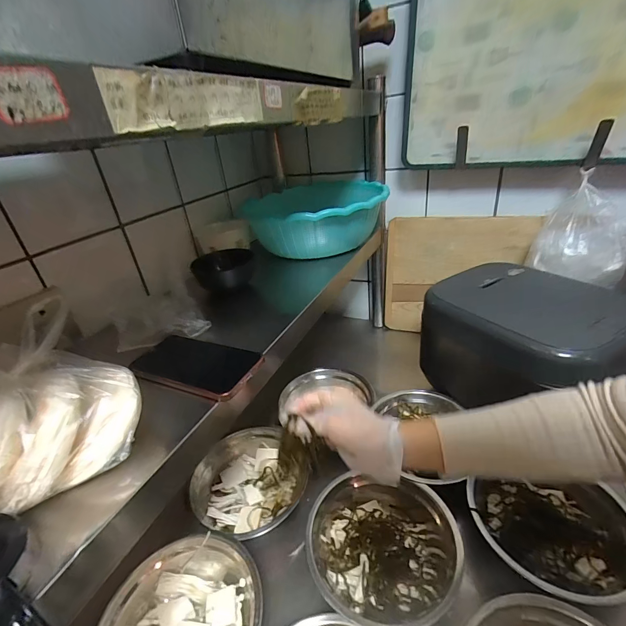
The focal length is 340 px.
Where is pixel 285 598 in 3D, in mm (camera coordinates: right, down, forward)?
(-34, 360, 425)

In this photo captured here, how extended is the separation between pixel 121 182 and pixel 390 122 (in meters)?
0.638

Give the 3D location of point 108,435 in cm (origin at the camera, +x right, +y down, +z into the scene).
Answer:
(-16.7, 10.0, 27.6)

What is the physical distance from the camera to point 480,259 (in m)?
0.803

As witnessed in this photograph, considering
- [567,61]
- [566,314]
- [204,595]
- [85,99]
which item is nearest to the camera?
[85,99]

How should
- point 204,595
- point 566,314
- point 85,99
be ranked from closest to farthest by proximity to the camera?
point 85,99 → point 204,595 → point 566,314

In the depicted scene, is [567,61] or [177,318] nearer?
[177,318]

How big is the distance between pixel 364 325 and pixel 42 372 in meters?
0.821

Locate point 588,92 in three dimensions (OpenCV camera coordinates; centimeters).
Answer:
(50.0, -40.0, 61.1)

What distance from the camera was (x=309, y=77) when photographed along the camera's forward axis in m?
0.424

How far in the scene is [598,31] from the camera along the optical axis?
1.894ft

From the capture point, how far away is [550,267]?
26.21 inches

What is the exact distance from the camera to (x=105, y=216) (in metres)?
0.582

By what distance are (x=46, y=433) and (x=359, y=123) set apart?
79.3 cm

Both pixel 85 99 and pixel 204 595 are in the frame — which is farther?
pixel 204 595

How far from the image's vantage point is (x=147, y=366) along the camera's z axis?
45.0cm

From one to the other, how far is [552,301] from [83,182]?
0.802 m

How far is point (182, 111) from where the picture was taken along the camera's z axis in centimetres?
25.8

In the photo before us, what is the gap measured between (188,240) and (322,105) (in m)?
0.391

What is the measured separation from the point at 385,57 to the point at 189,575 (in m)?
1.020

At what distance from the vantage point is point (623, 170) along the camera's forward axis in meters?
0.623

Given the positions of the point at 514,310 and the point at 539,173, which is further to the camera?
the point at 539,173

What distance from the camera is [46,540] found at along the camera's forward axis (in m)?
0.262
